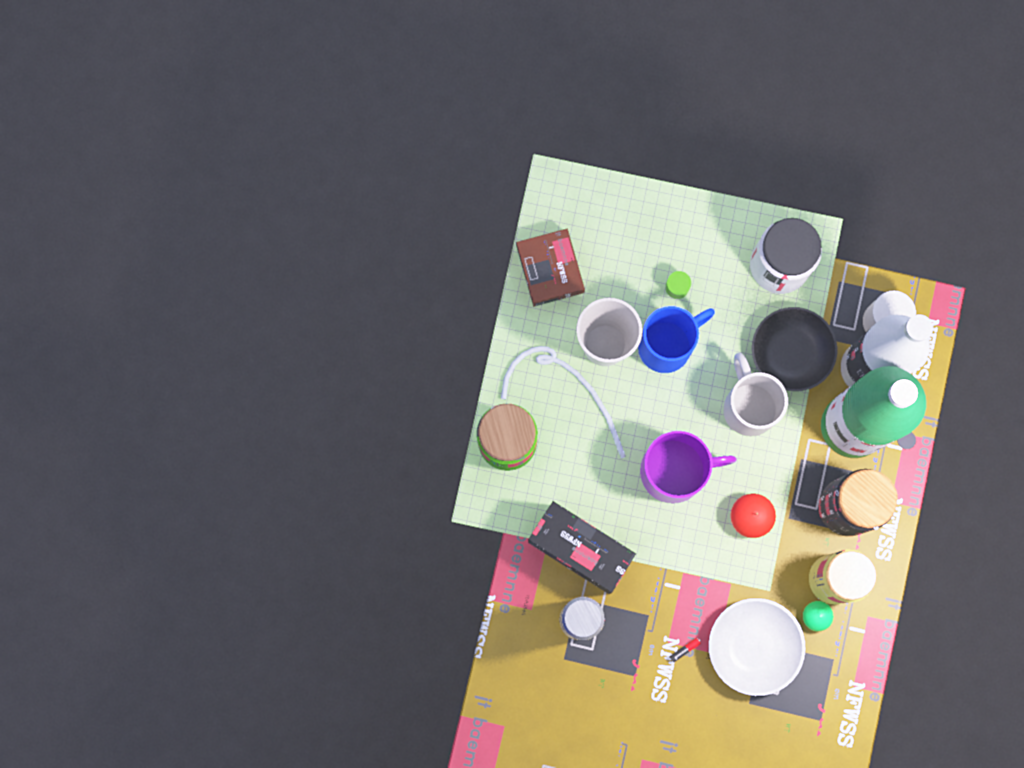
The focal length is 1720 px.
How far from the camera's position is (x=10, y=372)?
3006 mm

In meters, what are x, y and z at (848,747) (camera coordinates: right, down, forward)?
(0.439, 0.475, 2.250)

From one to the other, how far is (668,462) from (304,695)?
93.6 centimetres

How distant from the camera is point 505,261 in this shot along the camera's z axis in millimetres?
3030

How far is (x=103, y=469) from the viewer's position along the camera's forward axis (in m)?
2.980

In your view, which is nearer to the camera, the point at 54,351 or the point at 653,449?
the point at 653,449

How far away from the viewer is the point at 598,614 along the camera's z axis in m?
2.145

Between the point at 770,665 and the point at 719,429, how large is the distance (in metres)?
0.318

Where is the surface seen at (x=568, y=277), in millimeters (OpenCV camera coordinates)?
(76, -143, 2316)

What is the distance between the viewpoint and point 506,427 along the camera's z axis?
86.66 inches

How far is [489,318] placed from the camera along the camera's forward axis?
301.5 centimetres

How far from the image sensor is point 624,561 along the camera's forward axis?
221.2 cm

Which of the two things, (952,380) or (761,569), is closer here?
(761,569)

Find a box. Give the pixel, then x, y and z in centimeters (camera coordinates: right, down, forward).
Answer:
(581,547), at (8.9, 21.0, 221.5)

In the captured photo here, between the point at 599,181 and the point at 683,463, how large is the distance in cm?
40.4

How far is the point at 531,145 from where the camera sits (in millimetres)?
3061

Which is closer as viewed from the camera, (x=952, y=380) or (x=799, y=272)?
(x=799, y=272)

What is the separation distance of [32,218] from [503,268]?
2.749 ft
